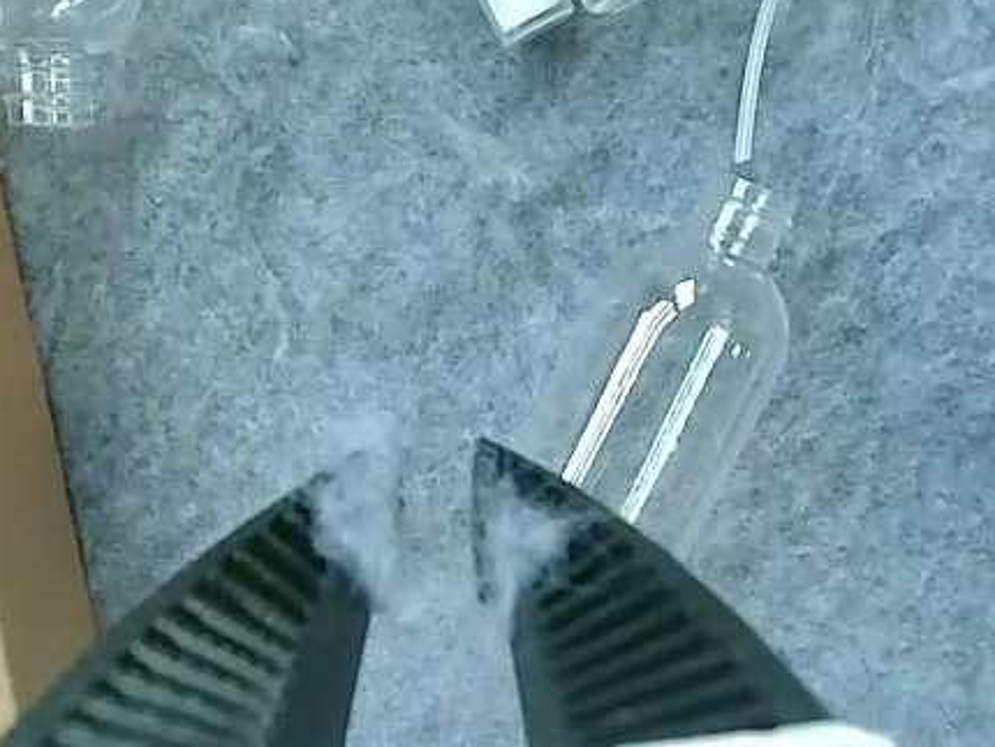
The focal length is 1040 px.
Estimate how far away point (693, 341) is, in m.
0.23
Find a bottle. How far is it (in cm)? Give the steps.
Location: (653, 401)
Opposite edges: (593, 308), (767, 394)
Apparent span = √((767 − 593)² + (394 − 308)²) = 194 px
Physical span ≈ 4.3 cm
Distance from the camera = focal length × physical span / apparent span = 1040 × 4.3 / 194 = 23.1 cm
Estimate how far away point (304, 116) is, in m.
0.24
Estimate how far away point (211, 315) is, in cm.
25.2
